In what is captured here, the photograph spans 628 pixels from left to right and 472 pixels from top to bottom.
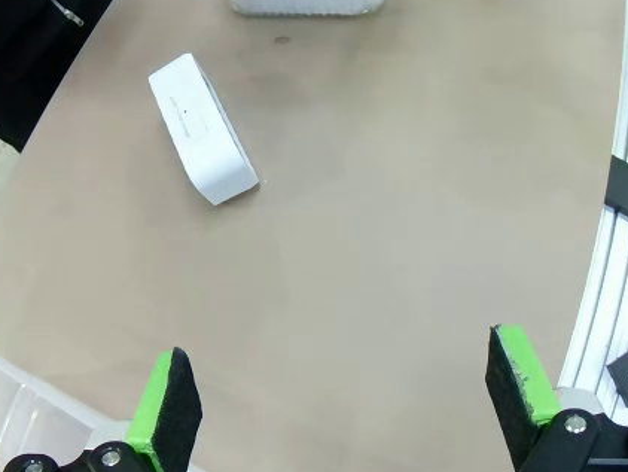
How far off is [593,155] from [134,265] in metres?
0.454

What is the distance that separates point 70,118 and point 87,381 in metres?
0.289

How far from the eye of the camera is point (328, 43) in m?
0.536

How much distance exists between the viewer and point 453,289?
45.4 cm

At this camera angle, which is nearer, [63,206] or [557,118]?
[557,118]

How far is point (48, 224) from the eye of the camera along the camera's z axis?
1.711 ft

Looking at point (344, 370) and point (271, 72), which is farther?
point (271, 72)

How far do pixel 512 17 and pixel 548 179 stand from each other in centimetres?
18.9

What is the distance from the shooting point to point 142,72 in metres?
0.558

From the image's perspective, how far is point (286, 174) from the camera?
19.74 inches

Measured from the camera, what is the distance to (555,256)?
0.449 metres

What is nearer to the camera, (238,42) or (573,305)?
(573,305)

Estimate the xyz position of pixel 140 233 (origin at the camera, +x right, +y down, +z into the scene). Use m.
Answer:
(-0.168, -0.002, 0.505)

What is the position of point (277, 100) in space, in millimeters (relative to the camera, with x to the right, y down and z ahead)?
(-36, -135, 525)

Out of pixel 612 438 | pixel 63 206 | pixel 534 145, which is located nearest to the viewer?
pixel 612 438

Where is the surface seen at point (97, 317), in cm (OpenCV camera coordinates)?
(-20.7, 8.1, 48.7)

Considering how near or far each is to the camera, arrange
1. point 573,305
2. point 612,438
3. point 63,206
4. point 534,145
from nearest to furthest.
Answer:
point 612,438 < point 573,305 < point 534,145 < point 63,206

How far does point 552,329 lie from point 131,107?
472 millimetres

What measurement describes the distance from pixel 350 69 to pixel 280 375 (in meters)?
0.304

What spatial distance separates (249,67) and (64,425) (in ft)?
1.340

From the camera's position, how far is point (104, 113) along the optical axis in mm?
549

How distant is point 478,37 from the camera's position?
517 millimetres

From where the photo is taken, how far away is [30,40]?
0.619 metres
